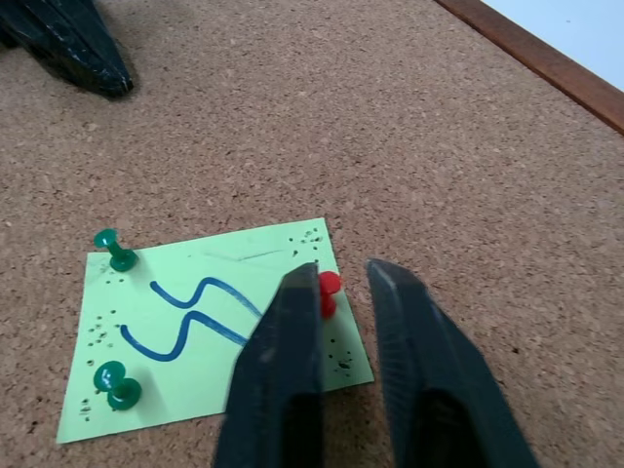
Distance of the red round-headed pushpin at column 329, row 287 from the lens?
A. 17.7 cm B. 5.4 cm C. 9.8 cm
C
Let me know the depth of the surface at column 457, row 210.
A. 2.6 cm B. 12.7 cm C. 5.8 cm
B
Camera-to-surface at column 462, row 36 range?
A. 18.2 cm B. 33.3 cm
A
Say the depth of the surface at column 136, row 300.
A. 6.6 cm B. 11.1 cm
B
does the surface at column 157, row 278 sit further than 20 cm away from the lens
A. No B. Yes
A
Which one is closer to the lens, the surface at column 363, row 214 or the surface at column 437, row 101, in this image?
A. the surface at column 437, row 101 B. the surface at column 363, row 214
B
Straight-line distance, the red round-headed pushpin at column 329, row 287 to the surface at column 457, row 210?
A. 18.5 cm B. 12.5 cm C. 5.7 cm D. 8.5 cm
C
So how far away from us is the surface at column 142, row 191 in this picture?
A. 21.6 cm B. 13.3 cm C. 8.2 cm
B
